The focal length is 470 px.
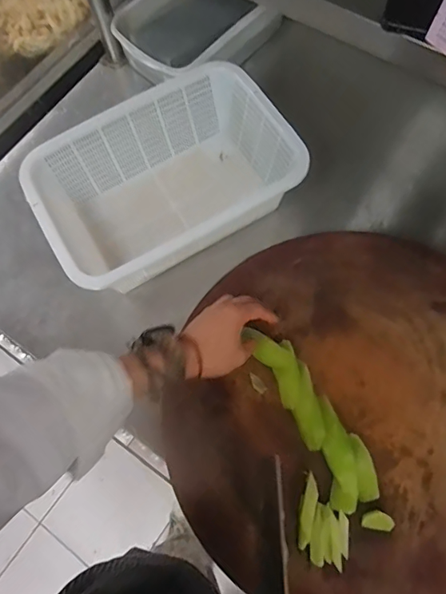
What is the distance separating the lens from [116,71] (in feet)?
3.02

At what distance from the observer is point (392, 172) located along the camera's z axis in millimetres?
1007

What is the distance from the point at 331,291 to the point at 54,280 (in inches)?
16.57

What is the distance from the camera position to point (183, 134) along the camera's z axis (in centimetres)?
79.4

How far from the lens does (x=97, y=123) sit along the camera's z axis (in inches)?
28.02

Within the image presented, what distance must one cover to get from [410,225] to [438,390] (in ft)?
2.00

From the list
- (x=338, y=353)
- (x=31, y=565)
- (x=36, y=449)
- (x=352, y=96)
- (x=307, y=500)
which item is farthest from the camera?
(x=31, y=565)

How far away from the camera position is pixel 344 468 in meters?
0.54

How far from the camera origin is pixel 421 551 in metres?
0.53

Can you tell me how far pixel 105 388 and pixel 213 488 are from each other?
0.23 m

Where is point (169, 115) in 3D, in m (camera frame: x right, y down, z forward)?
(-0.087, -0.294, 0.759)

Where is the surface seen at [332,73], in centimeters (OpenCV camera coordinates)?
(21.0, -42.9, 89.8)

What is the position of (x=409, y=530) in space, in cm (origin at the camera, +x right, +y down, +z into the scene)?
(21.3, 26.7, 53.6)

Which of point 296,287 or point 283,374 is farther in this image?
point 296,287

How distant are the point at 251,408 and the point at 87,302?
326mm

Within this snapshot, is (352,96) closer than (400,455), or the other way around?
(400,455)

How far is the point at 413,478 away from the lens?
21.86 inches

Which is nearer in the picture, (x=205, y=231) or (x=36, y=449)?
(x=36, y=449)

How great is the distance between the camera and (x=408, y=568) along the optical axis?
520 millimetres

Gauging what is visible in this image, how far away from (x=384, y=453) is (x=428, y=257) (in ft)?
0.92

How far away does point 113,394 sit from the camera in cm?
44.2

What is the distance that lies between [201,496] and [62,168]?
1.720 feet

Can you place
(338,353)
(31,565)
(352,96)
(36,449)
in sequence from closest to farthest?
(36,449)
(338,353)
(352,96)
(31,565)
